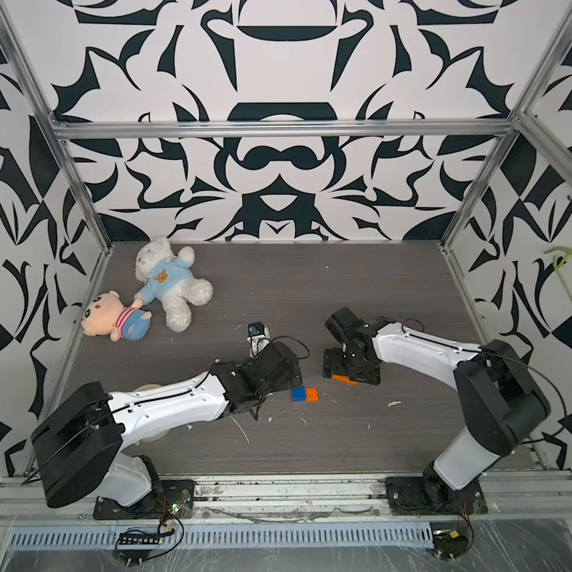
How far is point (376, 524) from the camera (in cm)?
72.9
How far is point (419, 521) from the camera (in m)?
0.733
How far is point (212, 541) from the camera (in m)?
0.709
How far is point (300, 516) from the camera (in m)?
0.737
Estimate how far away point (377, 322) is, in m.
0.689
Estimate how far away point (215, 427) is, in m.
0.851
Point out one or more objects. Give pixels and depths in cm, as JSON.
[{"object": "pink doll plush toy", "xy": [132, 323], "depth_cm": 93.7}, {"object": "white cable duct", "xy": [306, 537], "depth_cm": 71.5}, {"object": "white teddy bear blue shirt", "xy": [176, 288], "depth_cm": 101.6}]
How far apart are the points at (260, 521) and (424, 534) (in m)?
0.328
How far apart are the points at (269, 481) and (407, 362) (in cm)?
41.6
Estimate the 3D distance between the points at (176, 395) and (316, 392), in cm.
47.9
